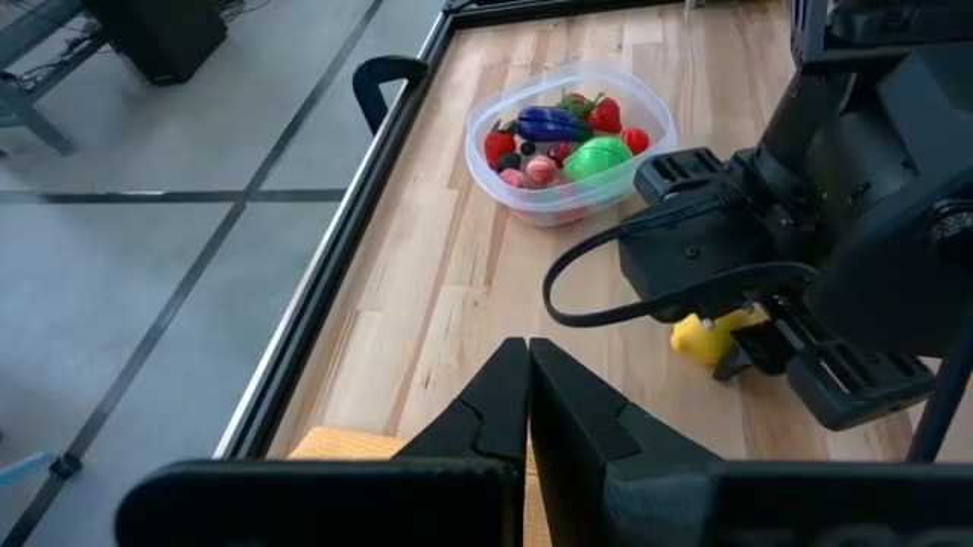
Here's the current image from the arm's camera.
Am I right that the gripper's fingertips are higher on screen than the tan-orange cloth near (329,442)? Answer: yes
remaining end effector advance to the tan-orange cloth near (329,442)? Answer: 18.2 cm
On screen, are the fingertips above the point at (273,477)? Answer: yes
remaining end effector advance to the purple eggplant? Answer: 38.7 cm
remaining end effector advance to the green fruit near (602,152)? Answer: 32.1 cm
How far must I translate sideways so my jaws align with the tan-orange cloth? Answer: left: 12.2 cm
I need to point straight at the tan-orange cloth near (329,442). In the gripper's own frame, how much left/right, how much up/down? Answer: left: 12.2 cm, then down: 16.6 cm
